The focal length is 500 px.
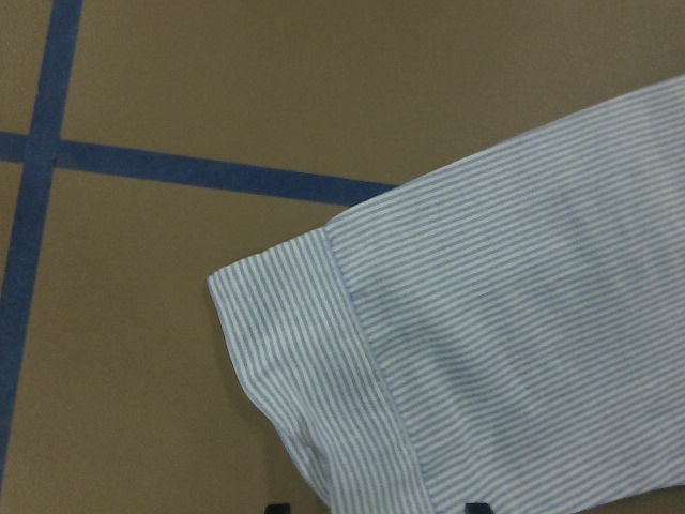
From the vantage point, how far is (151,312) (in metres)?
0.164

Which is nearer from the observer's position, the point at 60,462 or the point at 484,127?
the point at 60,462

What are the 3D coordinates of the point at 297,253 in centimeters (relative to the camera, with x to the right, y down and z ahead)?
(-1.5, -0.2, 16.6)

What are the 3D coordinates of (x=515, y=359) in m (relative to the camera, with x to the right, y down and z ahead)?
(0.059, 0.034, 0.171)

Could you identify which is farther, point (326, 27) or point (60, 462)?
point (326, 27)

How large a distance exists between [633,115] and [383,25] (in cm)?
9.9

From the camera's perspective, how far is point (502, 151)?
0.179m

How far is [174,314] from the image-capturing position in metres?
0.165

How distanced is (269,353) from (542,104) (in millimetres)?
134

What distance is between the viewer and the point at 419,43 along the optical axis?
0.597ft

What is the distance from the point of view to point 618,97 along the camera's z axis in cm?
18.7

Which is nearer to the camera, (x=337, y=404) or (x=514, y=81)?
(x=337, y=404)

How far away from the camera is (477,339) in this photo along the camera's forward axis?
170mm

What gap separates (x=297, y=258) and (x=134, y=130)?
0.231 feet

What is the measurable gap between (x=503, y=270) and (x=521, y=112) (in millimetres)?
60

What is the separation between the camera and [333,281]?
166 mm

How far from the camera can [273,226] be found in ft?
0.561

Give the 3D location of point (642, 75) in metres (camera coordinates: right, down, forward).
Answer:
(0.115, -0.071, 0.191)

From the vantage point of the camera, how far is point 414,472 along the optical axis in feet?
0.528

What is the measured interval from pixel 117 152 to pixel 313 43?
7.8 cm

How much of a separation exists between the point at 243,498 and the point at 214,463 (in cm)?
1.5
